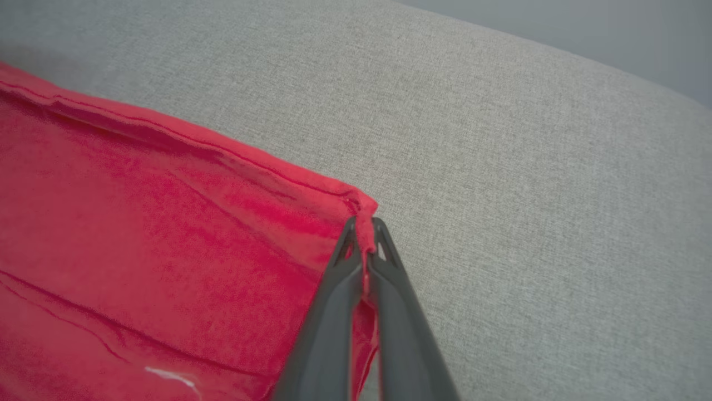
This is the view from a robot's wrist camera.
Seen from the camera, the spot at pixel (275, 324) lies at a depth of 5.7in.
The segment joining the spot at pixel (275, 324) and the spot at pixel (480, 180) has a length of 6.0in.
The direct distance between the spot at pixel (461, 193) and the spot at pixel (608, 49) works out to 15.6in.
